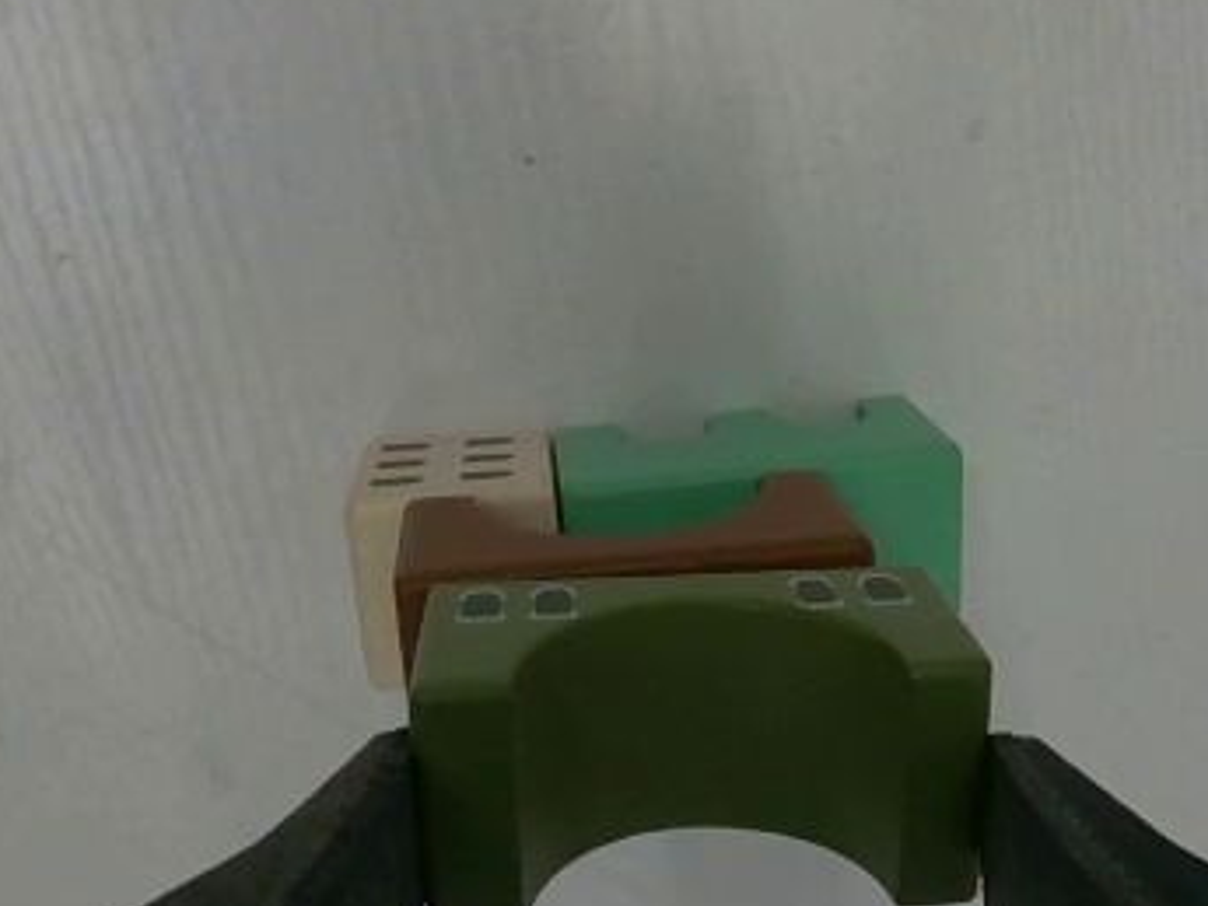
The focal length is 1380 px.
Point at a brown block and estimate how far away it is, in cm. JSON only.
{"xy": [460, 540], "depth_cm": 17.4}
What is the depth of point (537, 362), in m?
0.21
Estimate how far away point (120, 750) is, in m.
0.23
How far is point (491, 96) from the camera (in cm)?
20.0
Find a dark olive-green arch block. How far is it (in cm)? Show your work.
Position in the image: (793, 704)
Endpoints: (419, 761), (986, 731)
Size in the image = √((986 - 419)² + (761 - 731)²) = 568 px
Physical size ≈ 5.7 cm
Depth = focal length · physical size / size in the image = 1380 · 5.7 / 568 = 13.8 cm
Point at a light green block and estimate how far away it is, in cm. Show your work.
Position in the image: (894, 466)
Endpoints: (559, 430), (961, 506)
Size in the image = √((961 - 559)² + (506 - 430)²) = 409 px
Physical size ≈ 6.4 cm
Depth = focal length · physical size / size in the image = 1380 · 6.4 / 409 = 21.6 cm
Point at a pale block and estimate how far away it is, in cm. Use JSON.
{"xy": [505, 470], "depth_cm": 20.1}
